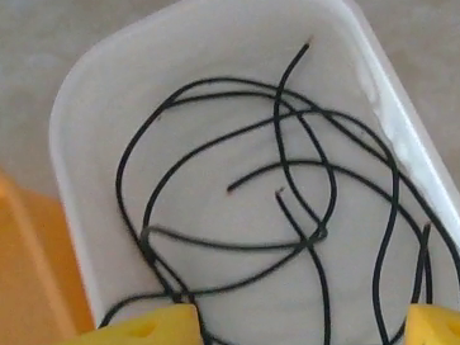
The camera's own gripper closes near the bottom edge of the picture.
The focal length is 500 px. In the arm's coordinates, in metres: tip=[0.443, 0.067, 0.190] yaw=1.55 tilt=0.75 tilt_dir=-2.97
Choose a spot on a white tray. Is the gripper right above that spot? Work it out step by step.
White tray: pixel (84, 98)
Spot straight below the gripper: (359, 301)
Offset right in the image ≈ -0.132 m
Offset up in the image ≈ 0.098 m
Image right, in the arm's axes = (cos(yaw), sin(yaw)) = (cos(1.55), sin(1.55)) = (0.021, 1.000)
Image up, in the arm's axes = (-sin(yaw), cos(yaw)) = (-1.000, 0.021)
Move = offset right · image right + offset up · image up = -0.132 · (0.021, 1.000) + 0.098 · (-1.000, 0.021) = (-0.101, -0.130) m
Target = tip + move = (0.443, 0.067) + (-0.101, -0.130) = (0.342, -0.063) m
Distance to move = √((-0.101)² + (-0.130)²) = 0.165 m
Lined up (within 0.02 m)? 0.165 ≥ 0.02, so no
